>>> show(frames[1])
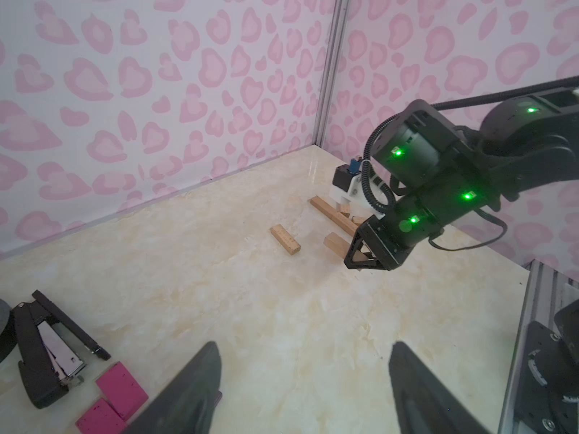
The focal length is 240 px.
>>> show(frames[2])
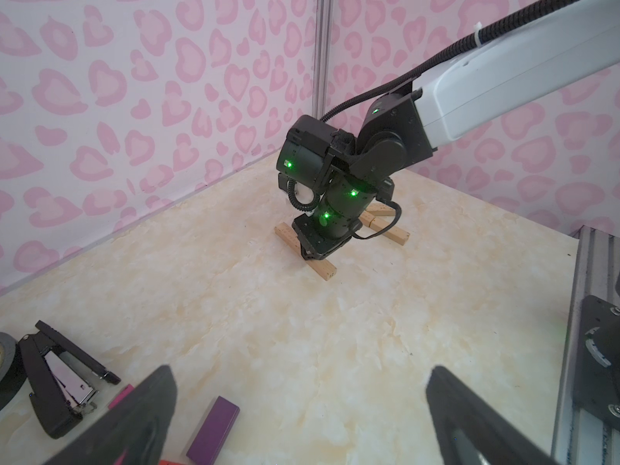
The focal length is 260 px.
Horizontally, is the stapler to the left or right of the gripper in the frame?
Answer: Left.
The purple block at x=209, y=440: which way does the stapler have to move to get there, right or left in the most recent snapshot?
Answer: Right.
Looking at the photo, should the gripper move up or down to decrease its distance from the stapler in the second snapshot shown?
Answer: Down.
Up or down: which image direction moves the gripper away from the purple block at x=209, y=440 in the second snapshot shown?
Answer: Up.
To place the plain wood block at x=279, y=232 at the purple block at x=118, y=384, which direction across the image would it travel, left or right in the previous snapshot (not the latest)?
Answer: Left.
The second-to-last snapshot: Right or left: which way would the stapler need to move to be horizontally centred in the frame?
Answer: Right.
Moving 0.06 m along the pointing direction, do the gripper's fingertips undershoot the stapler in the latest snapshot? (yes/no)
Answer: Yes.
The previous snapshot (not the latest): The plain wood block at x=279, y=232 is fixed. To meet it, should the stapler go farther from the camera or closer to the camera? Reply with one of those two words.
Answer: Farther.
